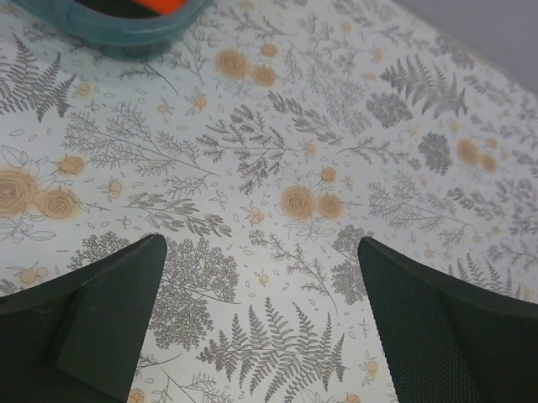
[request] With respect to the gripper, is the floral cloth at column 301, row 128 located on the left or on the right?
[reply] right
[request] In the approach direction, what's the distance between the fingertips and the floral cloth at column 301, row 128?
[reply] 24.4 cm
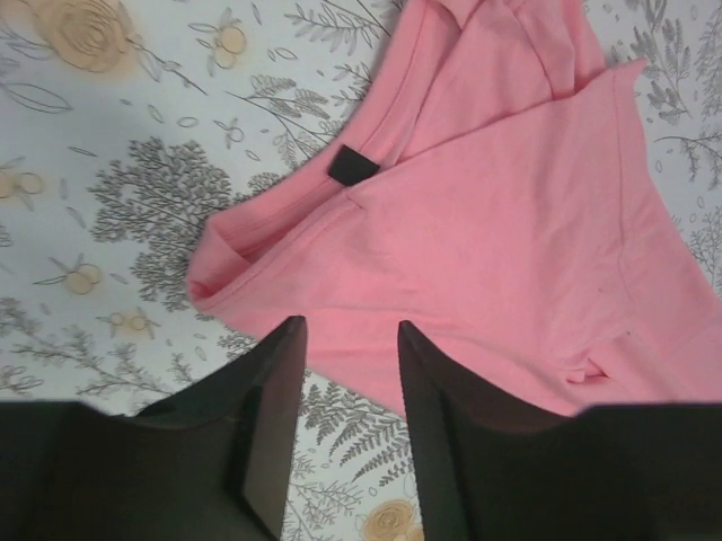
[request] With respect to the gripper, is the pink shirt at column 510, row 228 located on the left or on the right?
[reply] right
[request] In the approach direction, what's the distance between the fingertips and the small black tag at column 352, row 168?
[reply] 8.7 cm
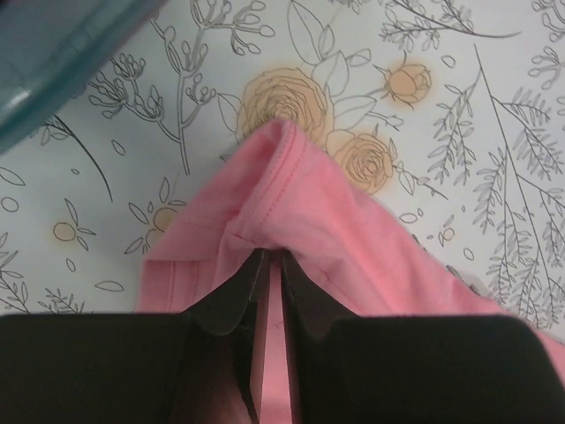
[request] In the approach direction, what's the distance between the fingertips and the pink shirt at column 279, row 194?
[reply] 1.5 cm
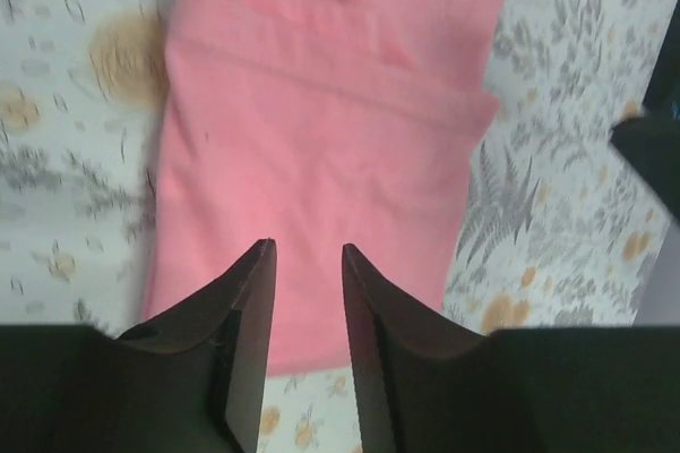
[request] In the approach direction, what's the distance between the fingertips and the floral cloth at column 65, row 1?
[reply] 8.3 cm
